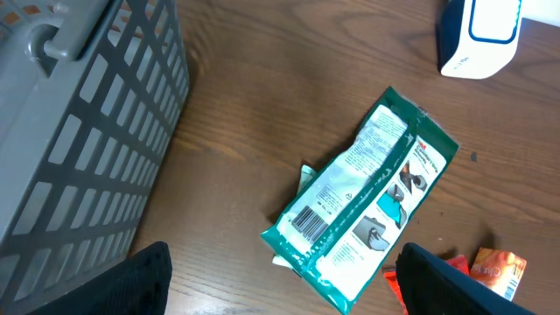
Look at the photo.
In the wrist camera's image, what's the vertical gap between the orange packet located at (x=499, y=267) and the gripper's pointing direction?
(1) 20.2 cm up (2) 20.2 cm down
2
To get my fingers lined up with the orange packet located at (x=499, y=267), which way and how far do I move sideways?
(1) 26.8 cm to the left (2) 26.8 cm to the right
2
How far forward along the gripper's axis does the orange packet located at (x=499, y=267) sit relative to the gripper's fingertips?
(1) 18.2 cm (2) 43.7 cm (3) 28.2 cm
1
